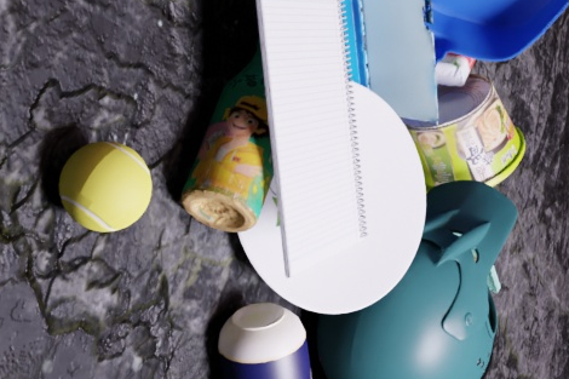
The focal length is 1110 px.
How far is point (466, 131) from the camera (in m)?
1.277
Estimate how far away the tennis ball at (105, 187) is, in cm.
79.8
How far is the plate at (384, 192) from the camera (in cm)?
108.2
